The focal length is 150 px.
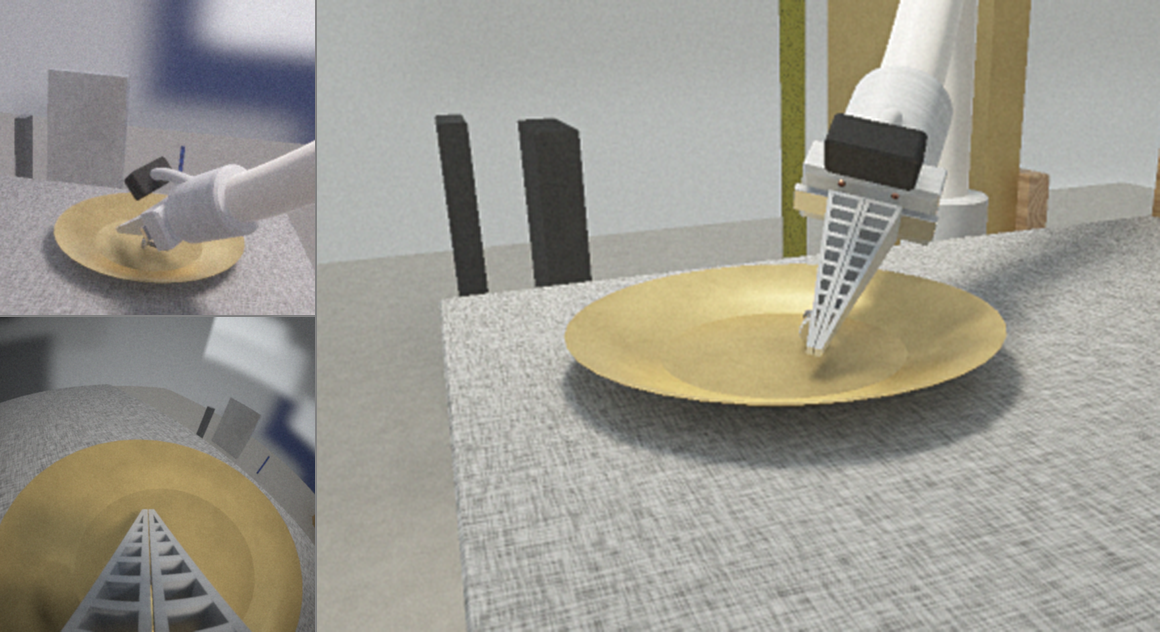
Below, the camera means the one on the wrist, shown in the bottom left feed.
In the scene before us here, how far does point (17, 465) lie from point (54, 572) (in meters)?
0.132

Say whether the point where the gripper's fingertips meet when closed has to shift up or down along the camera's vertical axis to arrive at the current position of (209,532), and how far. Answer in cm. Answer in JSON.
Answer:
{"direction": "down", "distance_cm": 2.3}

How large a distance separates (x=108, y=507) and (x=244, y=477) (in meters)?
0.155

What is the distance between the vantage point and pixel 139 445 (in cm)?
16.0

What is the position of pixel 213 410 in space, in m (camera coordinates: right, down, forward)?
(0.646, -0.727, 1.549)

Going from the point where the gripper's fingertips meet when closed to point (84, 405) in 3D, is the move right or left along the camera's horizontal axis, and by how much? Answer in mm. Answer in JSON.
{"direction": "left", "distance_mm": 145}

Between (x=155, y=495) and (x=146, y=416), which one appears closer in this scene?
(x=155, y=495)

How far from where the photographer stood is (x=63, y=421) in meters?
0.206

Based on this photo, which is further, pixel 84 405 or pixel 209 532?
pixel 84 405

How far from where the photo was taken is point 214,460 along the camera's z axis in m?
0.174

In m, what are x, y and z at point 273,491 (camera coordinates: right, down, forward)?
(1.829, 0.271, 1.901)

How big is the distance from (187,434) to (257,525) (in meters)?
0.191

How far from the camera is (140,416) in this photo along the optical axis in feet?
0.908

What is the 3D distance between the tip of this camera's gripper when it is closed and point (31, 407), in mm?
347

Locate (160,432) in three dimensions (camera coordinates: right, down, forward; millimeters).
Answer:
(6, -70, 245)

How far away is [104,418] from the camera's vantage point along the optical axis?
240mm

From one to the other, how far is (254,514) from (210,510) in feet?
0.178

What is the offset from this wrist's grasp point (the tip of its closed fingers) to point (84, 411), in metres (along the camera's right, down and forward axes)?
(-0.132, -0.149, 0.142)

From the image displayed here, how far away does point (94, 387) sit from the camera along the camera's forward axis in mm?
395

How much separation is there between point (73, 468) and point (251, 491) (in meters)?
0.187

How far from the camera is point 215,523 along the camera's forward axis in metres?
0.130

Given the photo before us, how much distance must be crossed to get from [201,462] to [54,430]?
21.1 cm

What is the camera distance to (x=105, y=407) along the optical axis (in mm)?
280

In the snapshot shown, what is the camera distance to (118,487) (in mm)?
131
